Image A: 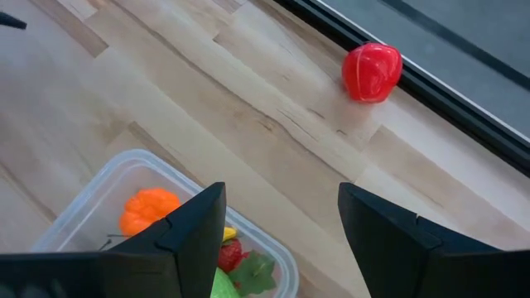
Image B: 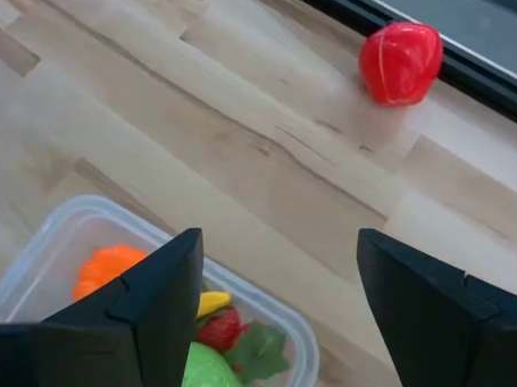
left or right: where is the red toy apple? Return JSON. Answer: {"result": "right"}
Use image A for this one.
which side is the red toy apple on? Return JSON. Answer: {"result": "right"}
